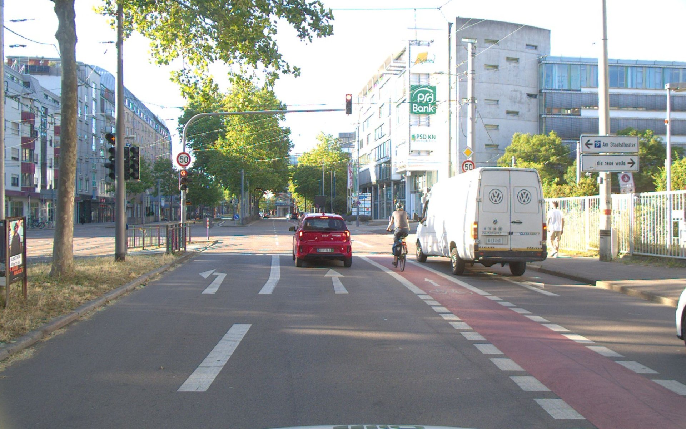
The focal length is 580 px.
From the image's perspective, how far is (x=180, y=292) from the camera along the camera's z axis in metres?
11.0

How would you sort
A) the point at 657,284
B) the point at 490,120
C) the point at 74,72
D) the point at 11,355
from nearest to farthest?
the point at 11,355 < the point at 74,72 < the point at 657,284 < the point at 490,120

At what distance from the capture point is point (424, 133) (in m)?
78.1

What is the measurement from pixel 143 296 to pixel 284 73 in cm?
601

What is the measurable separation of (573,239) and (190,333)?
58.5 ft

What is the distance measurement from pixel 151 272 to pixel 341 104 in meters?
16.4

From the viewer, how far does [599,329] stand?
797 cm

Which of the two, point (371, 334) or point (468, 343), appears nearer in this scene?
point (468, 343)

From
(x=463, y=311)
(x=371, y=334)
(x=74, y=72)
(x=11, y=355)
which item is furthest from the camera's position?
(x=74, y=72)

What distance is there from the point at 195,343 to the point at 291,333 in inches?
48.9

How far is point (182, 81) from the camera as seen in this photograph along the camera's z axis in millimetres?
13962

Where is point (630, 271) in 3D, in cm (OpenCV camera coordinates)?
(727, 148, 1489)

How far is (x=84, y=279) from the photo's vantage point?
11061mm

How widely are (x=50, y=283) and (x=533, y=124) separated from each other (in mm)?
74855

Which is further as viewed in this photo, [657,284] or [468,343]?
[657,284]

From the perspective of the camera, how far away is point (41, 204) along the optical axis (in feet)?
236

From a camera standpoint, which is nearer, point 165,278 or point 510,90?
point 165,278

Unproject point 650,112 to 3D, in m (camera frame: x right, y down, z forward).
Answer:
(41.55, -12.87, 79.42)

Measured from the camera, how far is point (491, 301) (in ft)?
34.0

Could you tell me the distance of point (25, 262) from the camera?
8.59 metres

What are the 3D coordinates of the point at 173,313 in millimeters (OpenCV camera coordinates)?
(-2620, 1469, 8654)

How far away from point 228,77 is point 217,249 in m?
11.2

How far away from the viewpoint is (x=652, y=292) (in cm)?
1135
